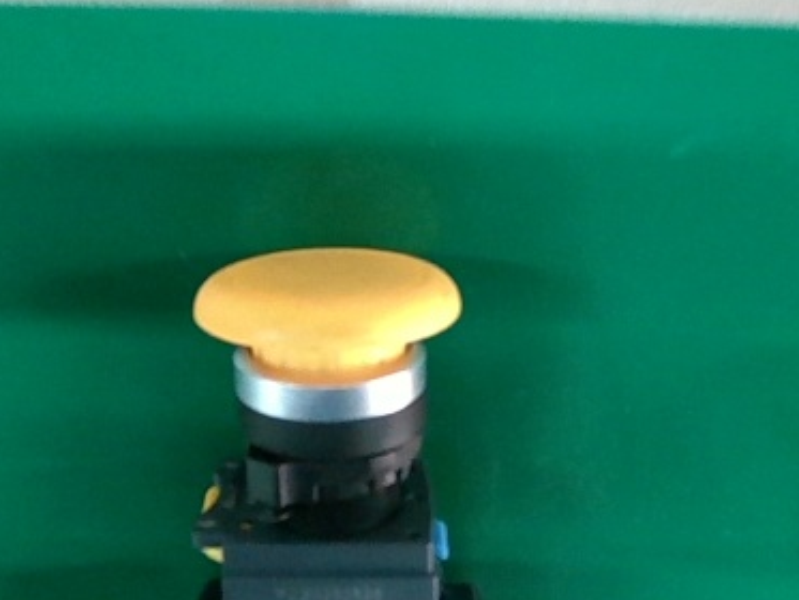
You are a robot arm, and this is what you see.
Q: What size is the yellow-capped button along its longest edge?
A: 1.5 inches
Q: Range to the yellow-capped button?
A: 4.4 inches
